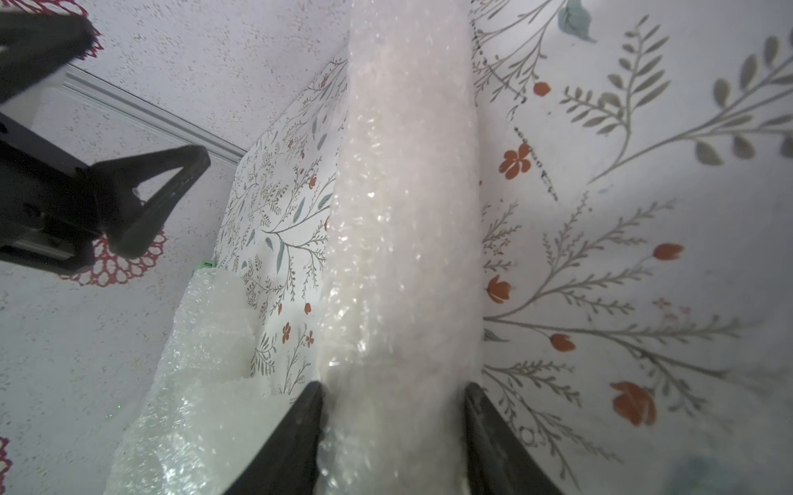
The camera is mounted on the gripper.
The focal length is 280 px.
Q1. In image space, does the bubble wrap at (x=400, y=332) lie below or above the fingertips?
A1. above

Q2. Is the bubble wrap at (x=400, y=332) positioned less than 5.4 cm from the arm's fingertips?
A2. yes

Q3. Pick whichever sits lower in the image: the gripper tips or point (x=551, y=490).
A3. point (x=551, y=490)

